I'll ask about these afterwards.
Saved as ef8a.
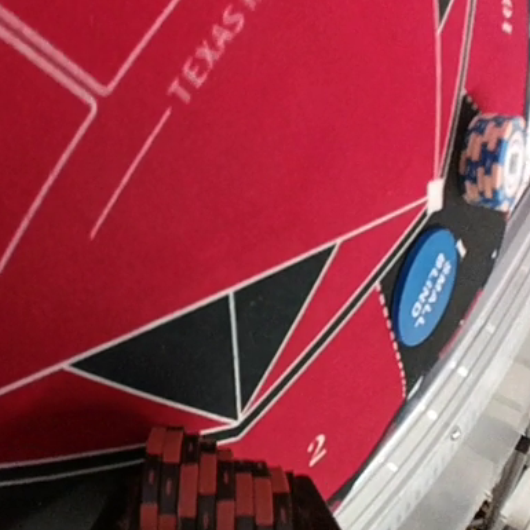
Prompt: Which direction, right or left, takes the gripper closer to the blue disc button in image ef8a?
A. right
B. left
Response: A.

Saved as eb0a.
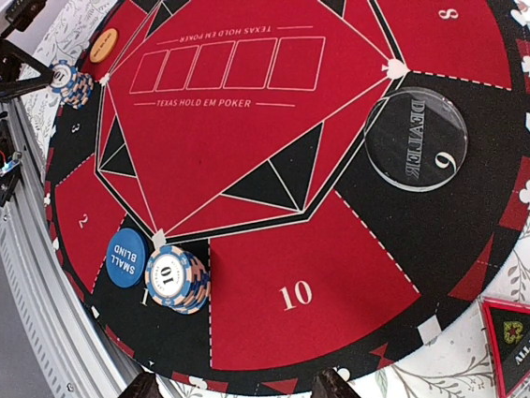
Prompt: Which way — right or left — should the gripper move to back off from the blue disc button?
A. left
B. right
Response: B.

